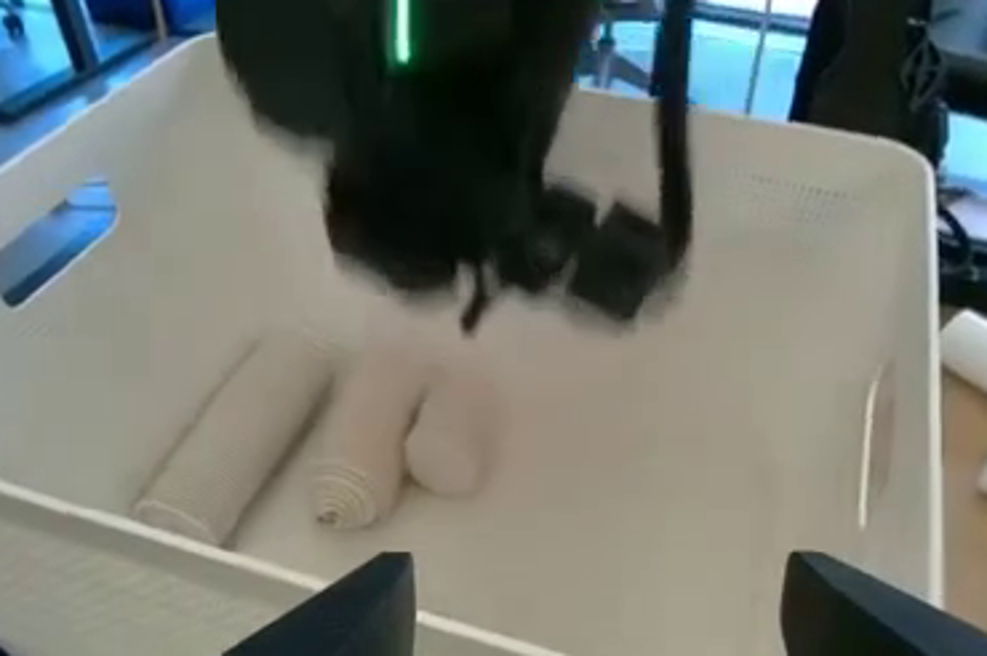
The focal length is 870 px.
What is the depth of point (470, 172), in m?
0.270
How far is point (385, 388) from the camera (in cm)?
52.0
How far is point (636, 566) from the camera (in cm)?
47.7
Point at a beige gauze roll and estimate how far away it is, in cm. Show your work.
Position in the image: (230, 452)
Edge pixels: (204, 413), (279, 465)
Size in the image = sqrt((279 - 204)^2 + (465 - 413)^2) = 91 px
Physical size ≈ 5.4 cm
Distance from the camera = focal length * physical size / size in the image = 870 * 5.4 / 91 = 51.6 cm
